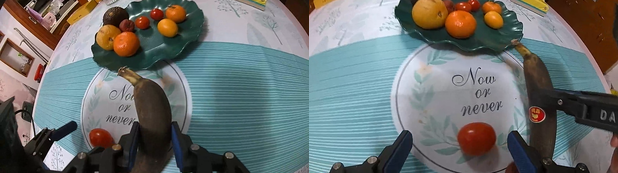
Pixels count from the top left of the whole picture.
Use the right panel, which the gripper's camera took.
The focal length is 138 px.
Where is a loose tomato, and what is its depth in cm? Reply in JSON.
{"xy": [476, 139], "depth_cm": 11.3}
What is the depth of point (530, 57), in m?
0.14
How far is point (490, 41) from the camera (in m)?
0.20
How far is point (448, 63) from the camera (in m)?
0.18
